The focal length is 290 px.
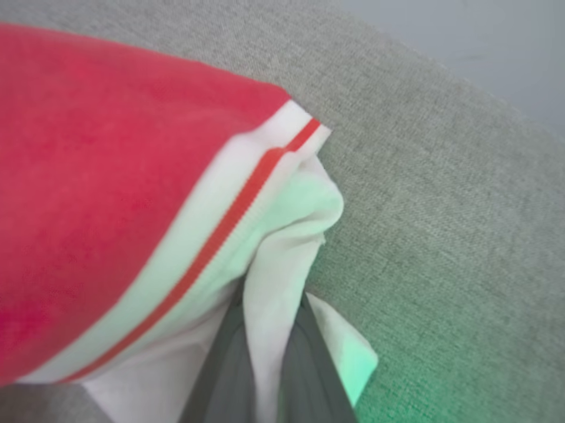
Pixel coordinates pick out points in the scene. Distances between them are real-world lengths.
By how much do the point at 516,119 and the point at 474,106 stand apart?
2.0cm

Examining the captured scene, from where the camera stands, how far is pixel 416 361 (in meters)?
0.104

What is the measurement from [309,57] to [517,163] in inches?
3.80

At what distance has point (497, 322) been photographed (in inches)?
4.35

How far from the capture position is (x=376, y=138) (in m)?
0.118

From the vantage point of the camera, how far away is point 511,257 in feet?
0.380

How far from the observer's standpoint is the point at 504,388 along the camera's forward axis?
0.105 m

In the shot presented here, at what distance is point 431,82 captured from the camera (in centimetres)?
12.6

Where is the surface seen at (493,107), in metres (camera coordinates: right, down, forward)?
(0.090, -0.045, 0.127)

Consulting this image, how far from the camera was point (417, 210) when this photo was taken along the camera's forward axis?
0.115 m

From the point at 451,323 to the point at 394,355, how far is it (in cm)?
2.4

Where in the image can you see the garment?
(38, 206)

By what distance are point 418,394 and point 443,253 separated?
0.050 metres

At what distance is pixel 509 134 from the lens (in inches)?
4.94

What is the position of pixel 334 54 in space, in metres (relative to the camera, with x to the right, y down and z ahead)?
(0.022, -0.067, 0.124)
